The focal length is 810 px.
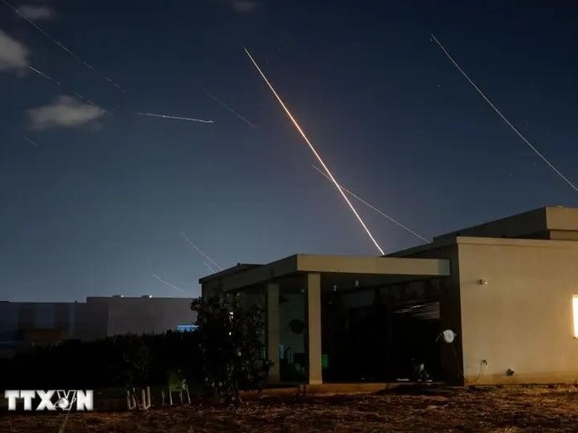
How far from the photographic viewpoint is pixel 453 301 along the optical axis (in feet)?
64.6

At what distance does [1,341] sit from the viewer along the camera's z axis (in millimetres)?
46055

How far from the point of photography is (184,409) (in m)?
15.7

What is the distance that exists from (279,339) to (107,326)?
26510mm

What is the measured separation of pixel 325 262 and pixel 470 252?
3582 mm

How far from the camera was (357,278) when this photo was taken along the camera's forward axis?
69.4 ft

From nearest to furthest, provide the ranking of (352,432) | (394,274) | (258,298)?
(352,432), (394,274), (258,298)

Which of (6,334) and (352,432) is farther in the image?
(6,334)

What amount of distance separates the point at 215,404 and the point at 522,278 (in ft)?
27.4

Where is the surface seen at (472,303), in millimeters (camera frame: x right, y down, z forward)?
(4439, 2095, 19498)

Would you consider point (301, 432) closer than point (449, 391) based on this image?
Yes

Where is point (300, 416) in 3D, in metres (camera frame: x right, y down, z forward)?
(0.20, 3.52, 14.20)

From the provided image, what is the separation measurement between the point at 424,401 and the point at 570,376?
17.4ft

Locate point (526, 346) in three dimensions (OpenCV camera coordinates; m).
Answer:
(5.79, 3.17, 19.72)

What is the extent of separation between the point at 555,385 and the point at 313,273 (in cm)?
637

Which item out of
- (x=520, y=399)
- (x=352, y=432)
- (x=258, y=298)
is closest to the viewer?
(x=352, y=432)

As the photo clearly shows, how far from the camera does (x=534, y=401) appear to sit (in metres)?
16.3

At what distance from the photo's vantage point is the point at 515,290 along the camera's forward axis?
65.2 feet

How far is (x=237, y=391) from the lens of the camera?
16.2 m

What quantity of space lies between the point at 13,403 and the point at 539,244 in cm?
1283

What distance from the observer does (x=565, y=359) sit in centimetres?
1992

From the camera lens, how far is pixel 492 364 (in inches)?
762
